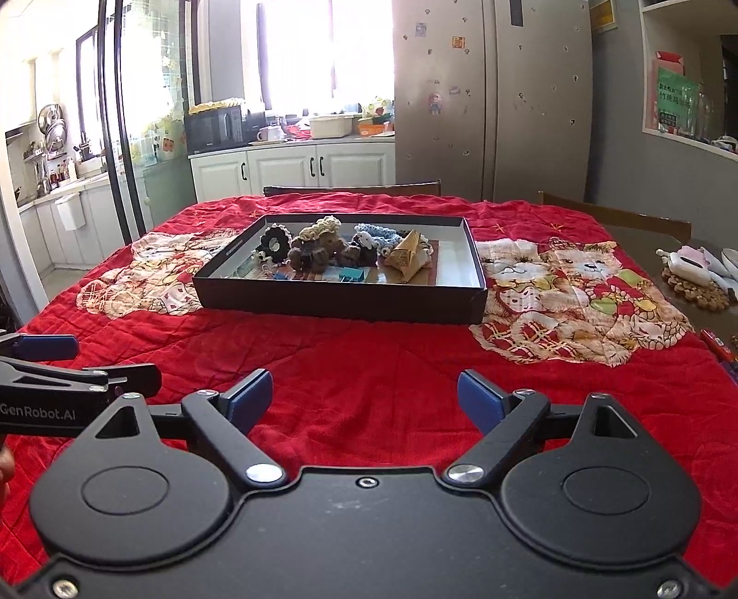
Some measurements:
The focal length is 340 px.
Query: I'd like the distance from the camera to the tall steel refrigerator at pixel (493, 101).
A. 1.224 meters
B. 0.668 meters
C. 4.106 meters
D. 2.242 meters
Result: A
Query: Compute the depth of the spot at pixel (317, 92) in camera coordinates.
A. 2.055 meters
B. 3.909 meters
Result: A
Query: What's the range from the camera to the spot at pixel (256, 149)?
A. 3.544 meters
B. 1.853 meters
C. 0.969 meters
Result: B
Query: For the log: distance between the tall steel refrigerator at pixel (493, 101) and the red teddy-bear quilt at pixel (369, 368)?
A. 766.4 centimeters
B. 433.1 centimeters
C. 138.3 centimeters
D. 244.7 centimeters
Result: C
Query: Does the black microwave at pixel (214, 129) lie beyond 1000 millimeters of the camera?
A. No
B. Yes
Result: B
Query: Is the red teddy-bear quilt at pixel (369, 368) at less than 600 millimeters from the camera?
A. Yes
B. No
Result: A
